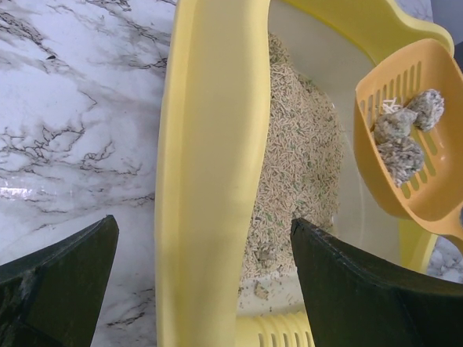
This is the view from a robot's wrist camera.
Pushing it away from the image centre, which direction does the beige litter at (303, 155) go: left or right?
Answer: Right.
Which way should I slide the picture under the crop box to centre the beige litter, right or left?
Answer: Left.
